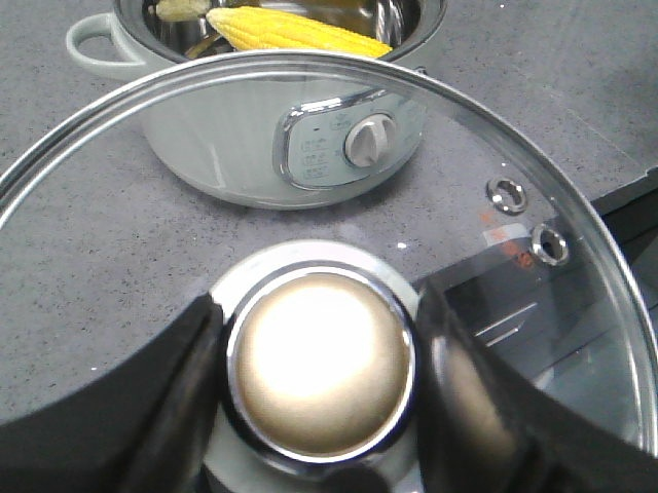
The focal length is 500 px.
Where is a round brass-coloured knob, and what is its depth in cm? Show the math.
Pixel: (321, 353)
Opposite edges: (321, 272), (321, 461)
Size in pixels = 461 - 272 = 189 px
Actual size ~ 3.8 cm
Distance from the camera = focal length * actual size / size in pixels = 500 * 3.8 / 189 = 10.1 cm
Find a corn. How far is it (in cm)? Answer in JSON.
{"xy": [252, 28], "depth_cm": 43.1}
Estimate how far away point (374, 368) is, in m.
0.10
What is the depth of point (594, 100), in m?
0.52
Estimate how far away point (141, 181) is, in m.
0.43
